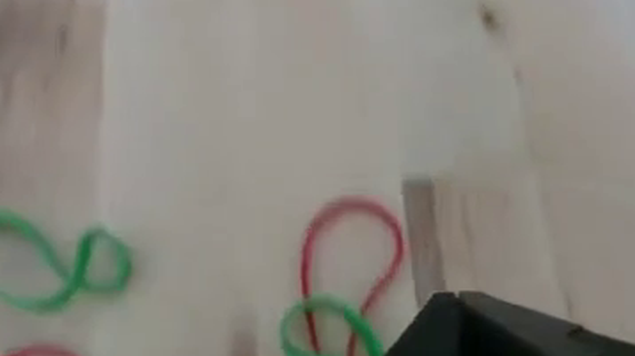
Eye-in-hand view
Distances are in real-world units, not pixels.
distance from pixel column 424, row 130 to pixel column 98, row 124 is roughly 0.100 meters
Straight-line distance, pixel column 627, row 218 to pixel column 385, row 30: 0.101 meters.
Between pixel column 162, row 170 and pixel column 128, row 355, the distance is 0.054 meters.
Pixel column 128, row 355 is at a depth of 0.161 meters.
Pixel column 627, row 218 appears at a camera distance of 0.171 meters.
